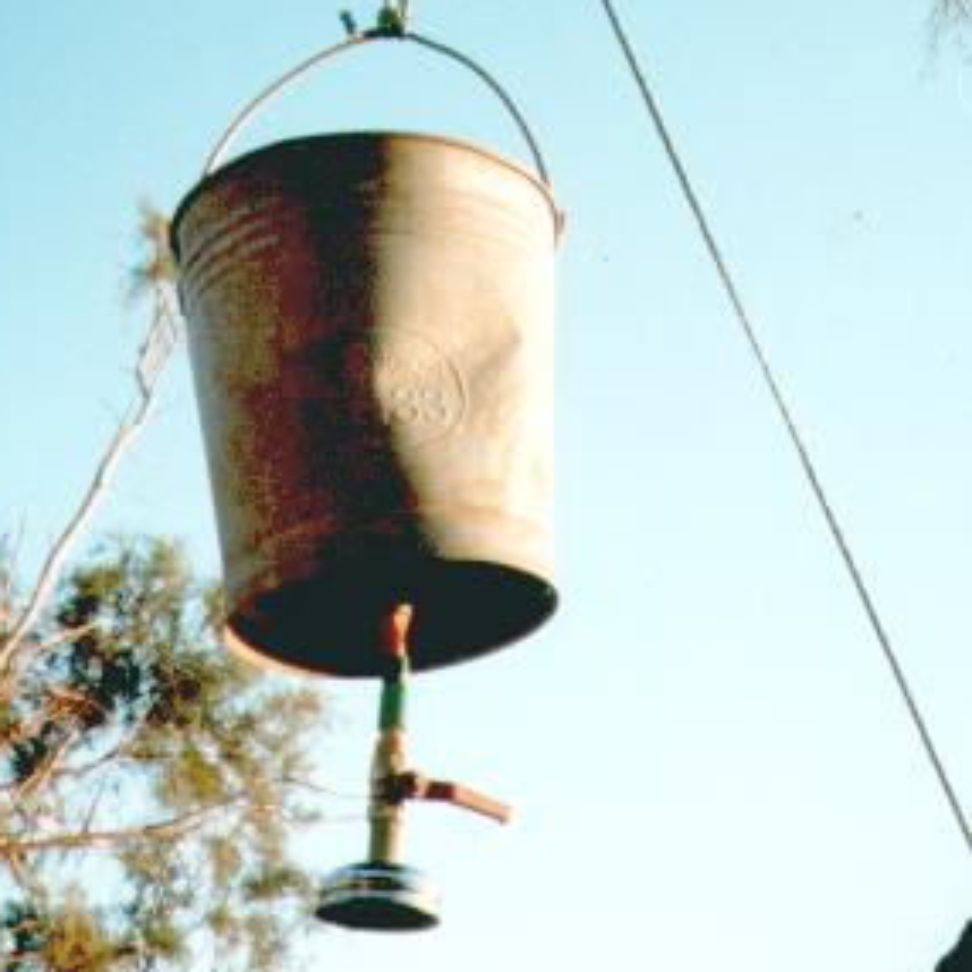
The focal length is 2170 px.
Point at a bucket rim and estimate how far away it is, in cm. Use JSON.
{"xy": [365, 137], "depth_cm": 154.5}
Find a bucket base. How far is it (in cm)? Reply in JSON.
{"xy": [372, 596], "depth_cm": 157.8}
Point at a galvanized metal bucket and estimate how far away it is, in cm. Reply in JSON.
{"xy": [372, 392], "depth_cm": 145.9}
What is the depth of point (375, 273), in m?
1.504
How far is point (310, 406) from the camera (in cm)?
146.6
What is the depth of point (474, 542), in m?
1.447
